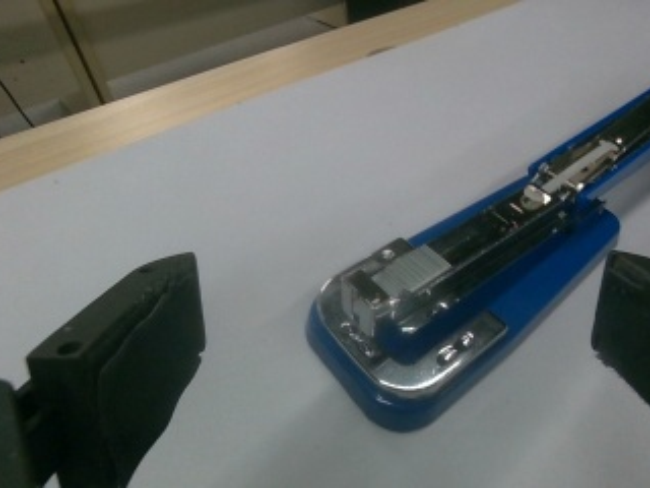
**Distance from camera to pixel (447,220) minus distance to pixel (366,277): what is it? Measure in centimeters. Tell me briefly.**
It's 5.3 centimeters farther away.

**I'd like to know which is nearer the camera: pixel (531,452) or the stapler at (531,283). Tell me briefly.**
Pixel (531,452) is closest.

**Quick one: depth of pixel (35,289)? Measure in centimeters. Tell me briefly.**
Estimated at 18.4 centimeters.

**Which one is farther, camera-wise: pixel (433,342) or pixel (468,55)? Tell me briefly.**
Pixel (468,55) is further away.

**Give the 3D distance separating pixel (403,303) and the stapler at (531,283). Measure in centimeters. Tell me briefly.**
My estimate is 6.0 centimeters.

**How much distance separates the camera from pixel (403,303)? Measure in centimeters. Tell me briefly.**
12.8 centimeters or so.

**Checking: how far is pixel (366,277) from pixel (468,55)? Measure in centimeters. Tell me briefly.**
~25.1 centimeters

